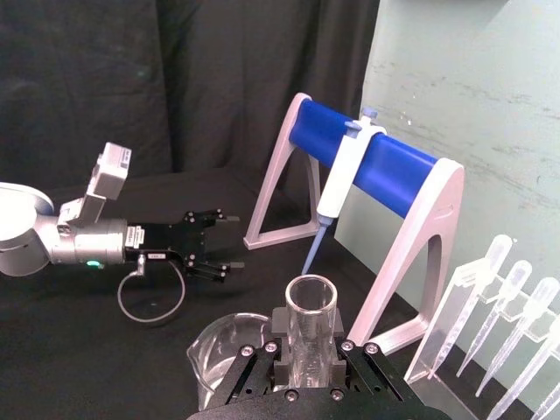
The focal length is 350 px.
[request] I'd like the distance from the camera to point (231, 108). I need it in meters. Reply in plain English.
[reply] From where the picture was taken, point (231, 108) is about 0.845 m away.
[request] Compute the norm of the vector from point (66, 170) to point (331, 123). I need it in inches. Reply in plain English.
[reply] The Euclidean distance from point (66, 170) to point (331, 123) measures 23.7 in.
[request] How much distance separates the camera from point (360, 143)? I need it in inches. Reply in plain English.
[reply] From where the picture was taken, point (360, 143) is about 15.8 in away.
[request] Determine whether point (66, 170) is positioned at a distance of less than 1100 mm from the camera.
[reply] Yes
